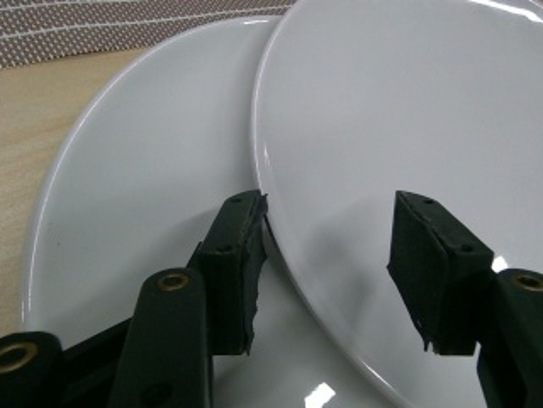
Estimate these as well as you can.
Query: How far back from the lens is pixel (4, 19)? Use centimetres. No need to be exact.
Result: roughly 14 cm
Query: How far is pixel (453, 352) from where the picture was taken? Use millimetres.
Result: roughly 72 mm
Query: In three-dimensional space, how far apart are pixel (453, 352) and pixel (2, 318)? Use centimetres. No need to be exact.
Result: roughly 11 cm
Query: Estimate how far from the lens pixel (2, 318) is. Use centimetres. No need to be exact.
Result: roughly 10 cm
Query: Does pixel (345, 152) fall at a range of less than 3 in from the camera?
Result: no
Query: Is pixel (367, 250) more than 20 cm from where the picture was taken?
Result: no
